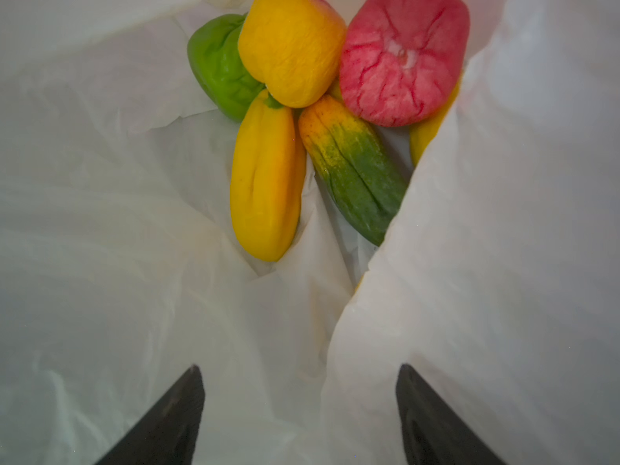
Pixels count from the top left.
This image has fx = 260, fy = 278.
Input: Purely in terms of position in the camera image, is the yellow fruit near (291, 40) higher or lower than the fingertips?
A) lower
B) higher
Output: B
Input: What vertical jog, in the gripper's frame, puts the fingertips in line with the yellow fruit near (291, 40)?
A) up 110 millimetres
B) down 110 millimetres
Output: A
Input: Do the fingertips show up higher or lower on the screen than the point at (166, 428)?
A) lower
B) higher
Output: B
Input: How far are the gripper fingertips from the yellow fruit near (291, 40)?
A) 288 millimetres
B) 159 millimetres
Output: B
